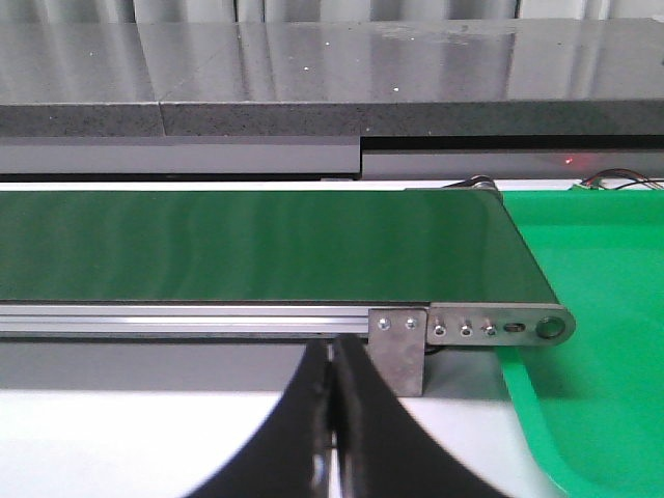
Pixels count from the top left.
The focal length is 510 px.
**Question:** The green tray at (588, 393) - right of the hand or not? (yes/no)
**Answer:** Yes.

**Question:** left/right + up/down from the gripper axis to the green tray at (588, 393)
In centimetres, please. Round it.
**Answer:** right 16, down 13

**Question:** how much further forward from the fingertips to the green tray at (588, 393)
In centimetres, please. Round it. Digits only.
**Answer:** 17

